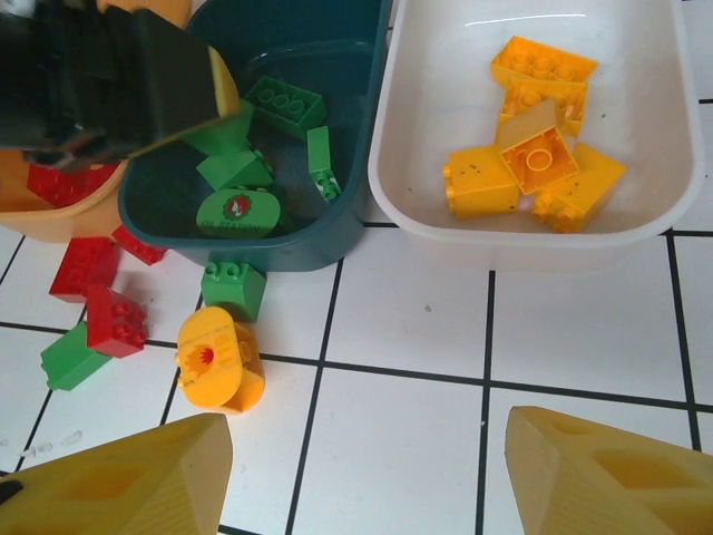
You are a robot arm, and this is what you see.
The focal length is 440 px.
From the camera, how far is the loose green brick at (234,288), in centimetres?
28.0 centimeters
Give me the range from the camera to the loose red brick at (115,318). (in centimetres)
29.3 centimeters
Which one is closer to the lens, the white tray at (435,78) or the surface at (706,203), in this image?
the surface at (706,203)
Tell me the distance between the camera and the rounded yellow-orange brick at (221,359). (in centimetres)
25.7 centimeters
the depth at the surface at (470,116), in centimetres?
32.2 centimeters
